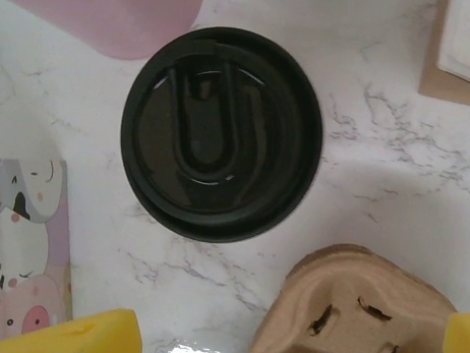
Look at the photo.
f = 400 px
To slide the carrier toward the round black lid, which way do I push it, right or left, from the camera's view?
left
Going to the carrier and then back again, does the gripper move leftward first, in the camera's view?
no
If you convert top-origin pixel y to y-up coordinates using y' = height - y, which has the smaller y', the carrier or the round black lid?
the carrier
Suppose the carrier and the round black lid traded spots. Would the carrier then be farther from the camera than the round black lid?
no
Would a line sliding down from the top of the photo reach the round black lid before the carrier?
yes
